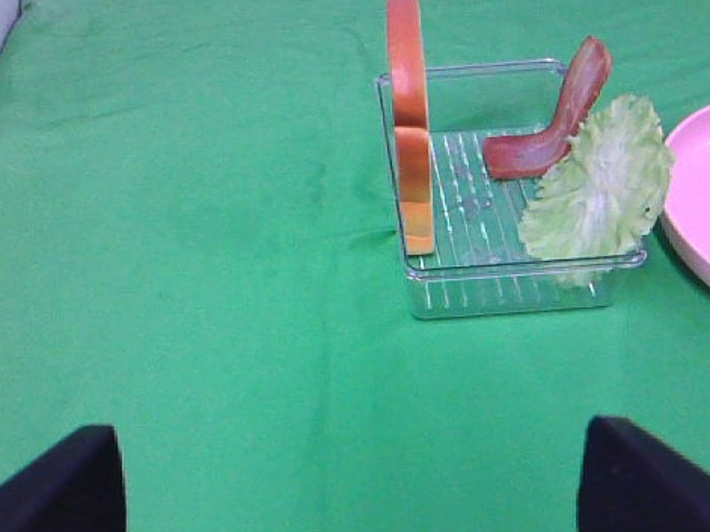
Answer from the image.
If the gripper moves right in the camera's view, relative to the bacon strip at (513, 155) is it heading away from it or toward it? toward it
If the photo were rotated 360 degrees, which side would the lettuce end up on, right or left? right
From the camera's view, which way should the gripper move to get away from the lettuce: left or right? left
